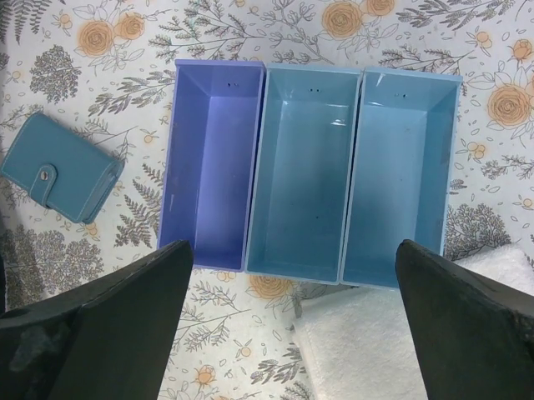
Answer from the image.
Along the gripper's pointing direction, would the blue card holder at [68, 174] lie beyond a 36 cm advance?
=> no
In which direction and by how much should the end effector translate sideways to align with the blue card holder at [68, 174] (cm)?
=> left 22.3
